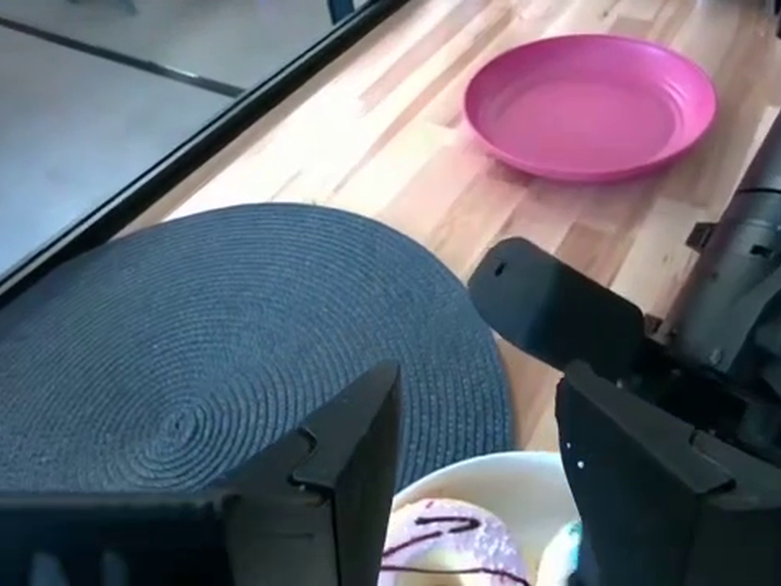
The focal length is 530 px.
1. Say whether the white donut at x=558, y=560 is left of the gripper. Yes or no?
No.
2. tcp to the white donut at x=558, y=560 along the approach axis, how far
About 0.080 m.
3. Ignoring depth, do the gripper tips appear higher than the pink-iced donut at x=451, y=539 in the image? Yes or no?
Yes.
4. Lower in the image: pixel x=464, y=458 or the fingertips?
Pixel x=464, y=458.
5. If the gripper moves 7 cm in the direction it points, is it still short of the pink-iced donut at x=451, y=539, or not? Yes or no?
Yes.
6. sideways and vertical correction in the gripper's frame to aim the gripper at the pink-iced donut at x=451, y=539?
Left 0.005 m; down 0.124 m.
